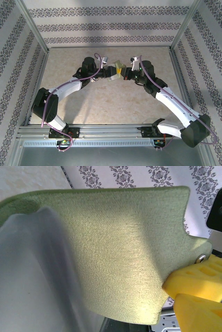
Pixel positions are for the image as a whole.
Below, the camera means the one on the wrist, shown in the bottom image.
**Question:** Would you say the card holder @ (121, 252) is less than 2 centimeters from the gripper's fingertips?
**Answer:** no

